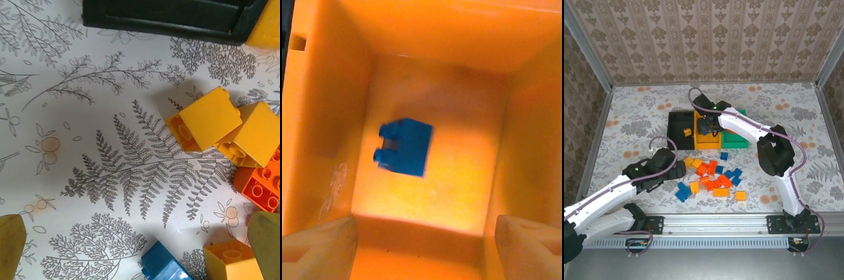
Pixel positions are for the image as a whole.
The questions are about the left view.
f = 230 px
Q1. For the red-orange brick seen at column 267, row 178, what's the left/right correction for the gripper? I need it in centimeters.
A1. right by 10.1 cm

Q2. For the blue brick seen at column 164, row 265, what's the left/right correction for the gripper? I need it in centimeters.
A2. right by 1.9 cm

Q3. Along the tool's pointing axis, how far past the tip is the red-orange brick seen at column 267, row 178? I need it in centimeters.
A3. approximately 7.3 cm

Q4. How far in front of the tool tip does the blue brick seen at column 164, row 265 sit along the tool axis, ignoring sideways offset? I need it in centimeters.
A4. approximately 2.8 cm

